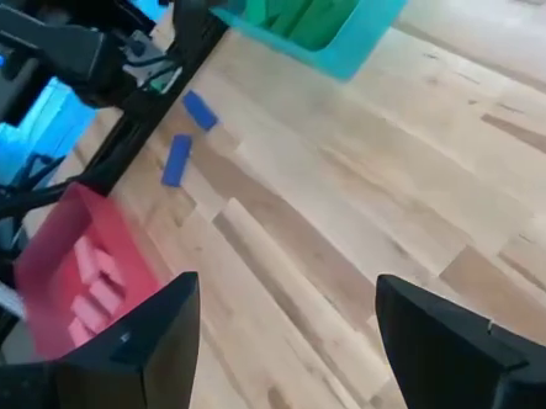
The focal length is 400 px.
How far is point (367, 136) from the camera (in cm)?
42.5
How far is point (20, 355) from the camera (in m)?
0.70
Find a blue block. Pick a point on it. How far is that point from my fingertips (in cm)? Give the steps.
Where the fingertips would meet: at (303, 290), depth ≈ 10.9 cm
Blue block: at (181, 141), depth ≈ 59.3 cm
Forward = object depth − fingertip depth = 59.3 − 10.9 = 48.4 cm
Right of the fingertips ≈ -13.4 cm
Down from the fingertips ≈ -13.9 cm
Distance = √(forward² + right² + down²) = √(48.4² + (-13.4)² + (-13.9)²) = 52.1 cm
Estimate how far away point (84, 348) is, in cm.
6.5
